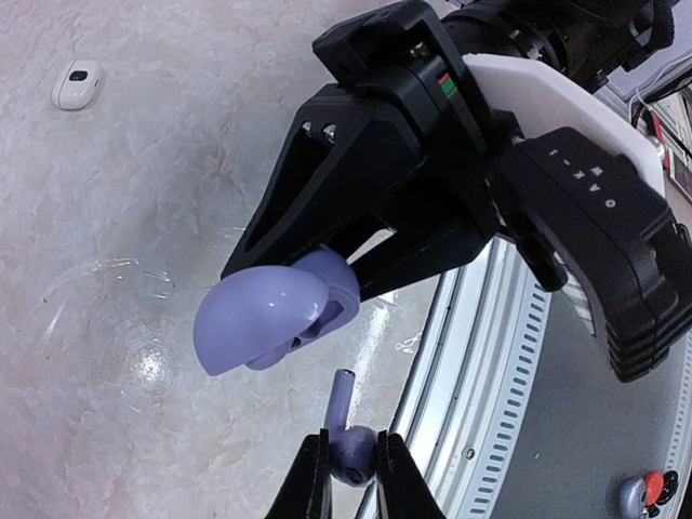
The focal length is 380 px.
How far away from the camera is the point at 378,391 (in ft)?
0.962

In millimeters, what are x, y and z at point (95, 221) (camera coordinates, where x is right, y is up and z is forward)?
(-204, 32, 263)

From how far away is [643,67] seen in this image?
44.8 centimetres

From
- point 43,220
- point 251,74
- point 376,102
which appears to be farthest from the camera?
point 251,74

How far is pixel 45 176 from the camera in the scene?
25.6cm

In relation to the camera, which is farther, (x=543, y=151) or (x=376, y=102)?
(x=376, y=102)

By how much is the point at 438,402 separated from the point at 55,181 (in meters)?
0.382

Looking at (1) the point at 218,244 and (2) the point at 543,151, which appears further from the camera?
(1) the point at 218,244

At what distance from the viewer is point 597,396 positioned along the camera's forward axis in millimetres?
350

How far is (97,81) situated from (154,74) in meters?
0.056

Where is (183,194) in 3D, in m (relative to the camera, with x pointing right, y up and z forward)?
(-0.133, 0.054, 0.288)

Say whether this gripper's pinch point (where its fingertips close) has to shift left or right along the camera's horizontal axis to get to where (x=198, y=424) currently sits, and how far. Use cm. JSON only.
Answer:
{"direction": "left", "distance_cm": 11.2}

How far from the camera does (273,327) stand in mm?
92

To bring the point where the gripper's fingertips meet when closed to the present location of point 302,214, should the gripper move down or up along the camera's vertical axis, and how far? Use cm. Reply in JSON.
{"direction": "up", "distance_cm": 6.4}

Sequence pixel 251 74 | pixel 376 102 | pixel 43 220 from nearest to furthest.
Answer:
pixel 376 102 < pixel 43 220 < pixel 251 74

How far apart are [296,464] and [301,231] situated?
0.063 metres

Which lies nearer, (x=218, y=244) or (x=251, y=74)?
(x=218, y=244)

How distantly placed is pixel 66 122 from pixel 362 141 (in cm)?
32.9

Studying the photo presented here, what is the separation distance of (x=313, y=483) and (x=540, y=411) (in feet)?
1.119

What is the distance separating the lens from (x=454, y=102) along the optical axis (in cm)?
10.1

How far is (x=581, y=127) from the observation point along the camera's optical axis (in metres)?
0.072

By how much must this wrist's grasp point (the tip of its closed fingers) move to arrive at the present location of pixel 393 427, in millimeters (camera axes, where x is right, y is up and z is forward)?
(36, -85, 195)

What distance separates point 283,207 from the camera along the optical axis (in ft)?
0.439

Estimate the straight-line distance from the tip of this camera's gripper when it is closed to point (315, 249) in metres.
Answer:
0.059

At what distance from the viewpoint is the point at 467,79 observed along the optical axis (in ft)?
0.328

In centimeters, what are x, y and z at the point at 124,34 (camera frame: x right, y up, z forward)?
(-23.3, 23.7, 30.5)

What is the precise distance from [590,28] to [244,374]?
29.6 cm
